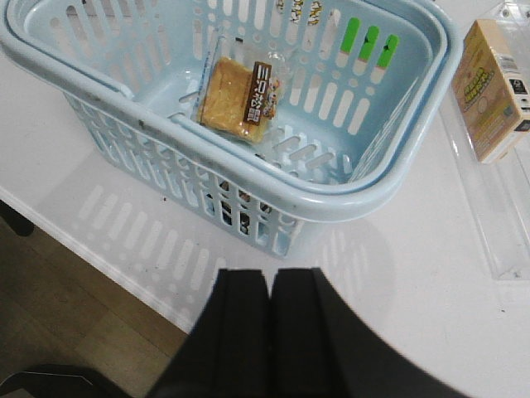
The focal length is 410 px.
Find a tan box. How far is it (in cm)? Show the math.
Position in the image: (490, 90)
Edges: (457, 100), (522, 78)
Span in the image = √((522 − 457)² + (100 − 78)²) = 69 px
Actual span ≈ 8.4 cm
Distance from the camera = focal length × actual span / span in the image = 410 × 8.4 / 69 = 49.9 cm
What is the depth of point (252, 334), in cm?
8.6
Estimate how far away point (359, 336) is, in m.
0.081
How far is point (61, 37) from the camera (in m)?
0.352
